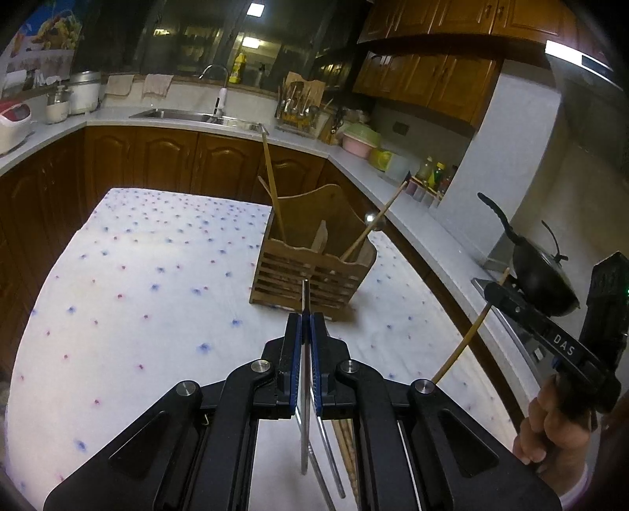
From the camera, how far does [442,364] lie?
0.36 meters

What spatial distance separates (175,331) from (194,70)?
1860mm

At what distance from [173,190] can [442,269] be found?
130.9 centimetres

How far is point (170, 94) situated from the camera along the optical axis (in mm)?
1203

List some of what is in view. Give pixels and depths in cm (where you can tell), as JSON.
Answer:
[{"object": "black wok", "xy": [542, 275]}, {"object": "metal spoon", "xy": [373, 219]}, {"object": "thin metal utensil", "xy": [305, 295]}, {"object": "wooden slatted utensil holder", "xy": [309, 271], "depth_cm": 31.7}, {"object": "utensil rack", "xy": [298, 106], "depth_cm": 134.7}, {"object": "sink", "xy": [184, 115]}]

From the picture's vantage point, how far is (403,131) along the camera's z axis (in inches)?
56.88

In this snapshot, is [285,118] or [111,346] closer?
[111,346]

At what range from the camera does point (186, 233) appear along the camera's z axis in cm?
42.1

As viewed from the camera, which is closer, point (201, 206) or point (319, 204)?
point (319, 204)

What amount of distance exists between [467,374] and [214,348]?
1.484ft

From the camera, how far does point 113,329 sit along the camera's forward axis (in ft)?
0.74

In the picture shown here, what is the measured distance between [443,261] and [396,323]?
30.8 centimetres

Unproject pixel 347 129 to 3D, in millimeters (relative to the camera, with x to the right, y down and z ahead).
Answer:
(329, -960, 1599)

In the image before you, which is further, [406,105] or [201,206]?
[406,105]

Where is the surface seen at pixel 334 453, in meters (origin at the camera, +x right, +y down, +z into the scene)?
(0.036, 0.219, 0.207)

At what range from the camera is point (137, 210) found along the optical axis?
42.1cm

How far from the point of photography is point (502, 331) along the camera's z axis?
0.42 m

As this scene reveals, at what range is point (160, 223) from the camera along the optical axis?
1.369 feet
